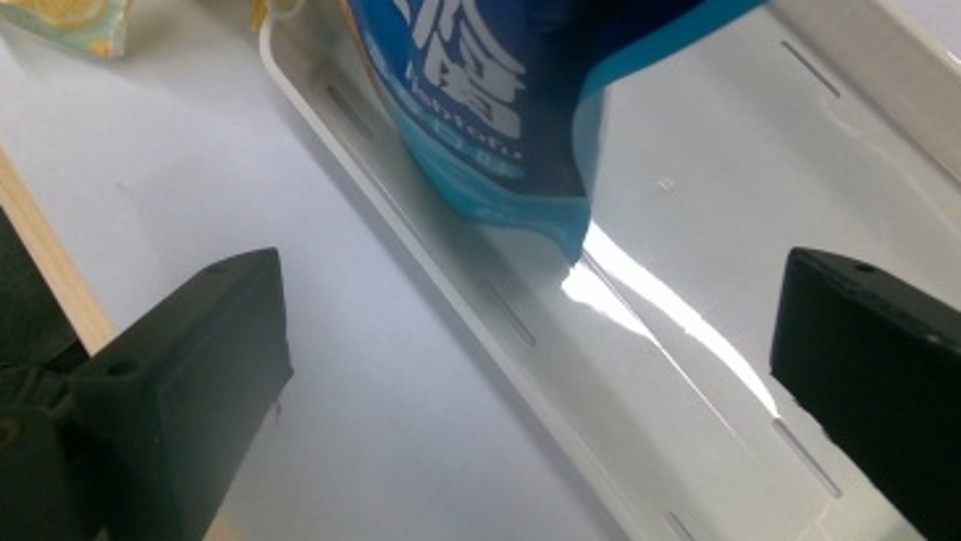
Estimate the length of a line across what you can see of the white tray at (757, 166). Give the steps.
True span ≈ 19.4 cm
Opposite edges: (495, 355), (845, 82)
Apparent span = √((845 - 495)² + (355 - 82)²) = 444 px
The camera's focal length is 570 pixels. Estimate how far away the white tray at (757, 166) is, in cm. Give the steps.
Depth = focal length × true span / apparent span = 570 × 19.4 / 444 = 24.9 cm
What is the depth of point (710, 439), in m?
0.223
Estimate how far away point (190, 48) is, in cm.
27.9
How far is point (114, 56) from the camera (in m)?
0.273
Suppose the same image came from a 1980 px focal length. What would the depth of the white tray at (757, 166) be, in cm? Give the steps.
Depth = focal length × true span / apparent span = 1980 × 19.4 / 444 = 86.5 cm
